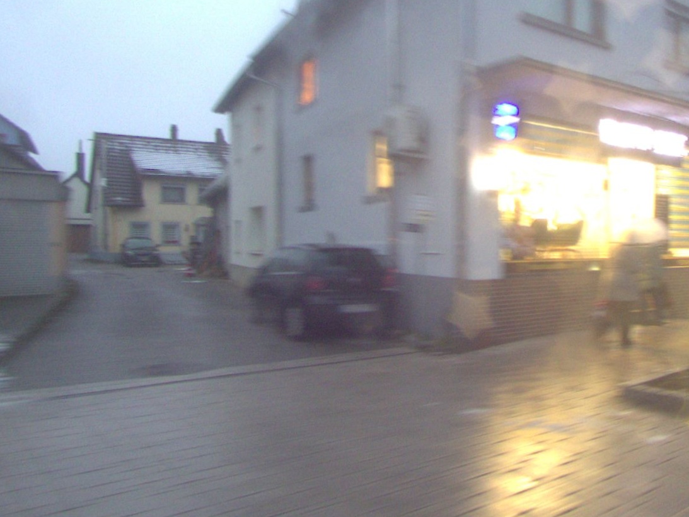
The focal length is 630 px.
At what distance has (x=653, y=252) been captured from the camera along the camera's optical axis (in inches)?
407

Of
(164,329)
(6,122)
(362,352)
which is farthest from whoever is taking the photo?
(6,122)

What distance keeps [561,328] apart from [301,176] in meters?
8.37

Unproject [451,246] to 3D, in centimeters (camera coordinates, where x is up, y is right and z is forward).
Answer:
(17, 160, 924)

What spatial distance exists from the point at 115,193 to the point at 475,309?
33.1 metres

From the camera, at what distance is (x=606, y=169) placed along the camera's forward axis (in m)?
10.5

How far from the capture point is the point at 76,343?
9.25 metres

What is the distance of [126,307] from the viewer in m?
14.1

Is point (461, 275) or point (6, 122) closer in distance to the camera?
point (461, 275)

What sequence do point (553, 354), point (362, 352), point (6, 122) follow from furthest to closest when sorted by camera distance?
point (6, 122) > point (553, 354) > point (362, 352)

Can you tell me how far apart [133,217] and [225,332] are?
29913 mm

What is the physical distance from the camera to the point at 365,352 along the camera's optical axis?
8424mm

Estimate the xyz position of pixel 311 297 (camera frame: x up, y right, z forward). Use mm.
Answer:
(-546, -482, 9335)

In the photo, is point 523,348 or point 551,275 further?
point 551,275

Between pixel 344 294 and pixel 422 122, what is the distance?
3018 mm

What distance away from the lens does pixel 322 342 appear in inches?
362

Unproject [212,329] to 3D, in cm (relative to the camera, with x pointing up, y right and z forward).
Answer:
(-113, -218, 1064)

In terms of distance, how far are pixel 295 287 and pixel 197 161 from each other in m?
34.0

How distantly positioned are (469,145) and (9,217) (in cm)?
1121

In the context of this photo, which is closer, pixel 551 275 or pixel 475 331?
pixel 475 331

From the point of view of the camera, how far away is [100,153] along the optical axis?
3981 centimetres

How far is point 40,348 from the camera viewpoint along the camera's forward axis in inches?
341

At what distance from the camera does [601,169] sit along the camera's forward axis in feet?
35.0
